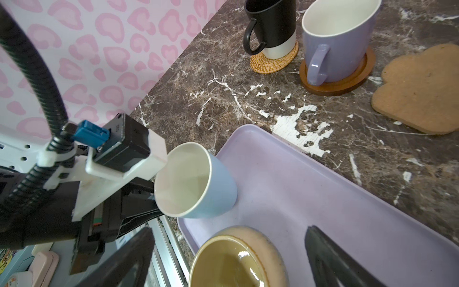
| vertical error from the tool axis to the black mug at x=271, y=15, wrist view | up: 14.5 centimeters |
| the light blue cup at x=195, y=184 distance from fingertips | 17.4 centimeters |
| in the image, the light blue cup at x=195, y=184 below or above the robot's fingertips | above |
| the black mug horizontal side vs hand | right |
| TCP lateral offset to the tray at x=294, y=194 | right: 9.9 centimeters |
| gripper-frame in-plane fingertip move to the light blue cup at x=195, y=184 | left: 5.0 centimeters / down: 8.5 centimeters |
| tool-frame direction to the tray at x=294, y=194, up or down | down |
